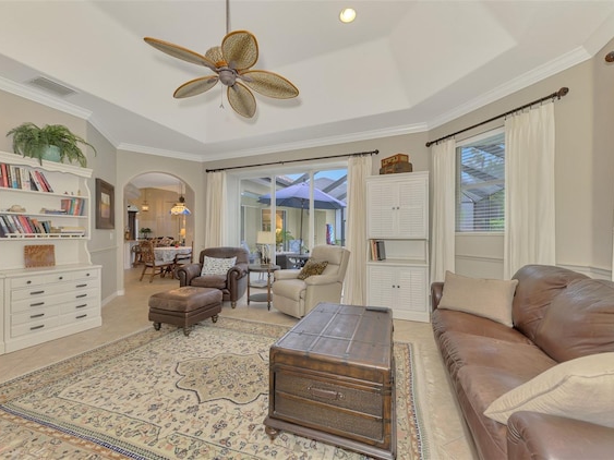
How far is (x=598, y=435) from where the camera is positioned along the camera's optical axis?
852mm

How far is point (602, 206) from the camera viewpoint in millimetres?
2428

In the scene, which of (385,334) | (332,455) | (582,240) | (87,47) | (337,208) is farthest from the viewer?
(337,208)

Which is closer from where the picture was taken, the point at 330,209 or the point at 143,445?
the point at 143,445

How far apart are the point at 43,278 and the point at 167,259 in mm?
4170

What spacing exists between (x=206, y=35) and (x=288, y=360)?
12.0 ft

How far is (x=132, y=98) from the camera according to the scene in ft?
12.3

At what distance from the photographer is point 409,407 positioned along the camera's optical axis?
76.9 inches

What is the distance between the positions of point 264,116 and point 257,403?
4.14m

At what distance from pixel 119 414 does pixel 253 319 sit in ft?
6.82

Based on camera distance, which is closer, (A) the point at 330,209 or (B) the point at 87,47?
(B) the point at 87,47

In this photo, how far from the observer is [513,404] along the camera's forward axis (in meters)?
1.05

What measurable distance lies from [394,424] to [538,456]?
0.83 meters

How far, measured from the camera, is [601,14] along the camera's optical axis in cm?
222

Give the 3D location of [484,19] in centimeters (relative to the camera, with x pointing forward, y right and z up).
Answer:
(261, 168, 200)

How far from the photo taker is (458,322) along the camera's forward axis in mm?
2341

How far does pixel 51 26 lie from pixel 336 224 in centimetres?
469

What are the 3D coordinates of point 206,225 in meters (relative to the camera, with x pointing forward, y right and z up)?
(5.89, -2.20, 0.11)

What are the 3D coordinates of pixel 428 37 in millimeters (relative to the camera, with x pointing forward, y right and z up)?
(3034, 1332, 2129)

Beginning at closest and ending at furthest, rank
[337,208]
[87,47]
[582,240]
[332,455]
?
[332,455] < [582,240] < [87,47] < [337,208]

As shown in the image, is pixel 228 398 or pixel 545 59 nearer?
pixel 228 398

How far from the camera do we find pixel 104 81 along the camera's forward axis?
3373 mm

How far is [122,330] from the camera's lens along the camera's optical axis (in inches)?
131
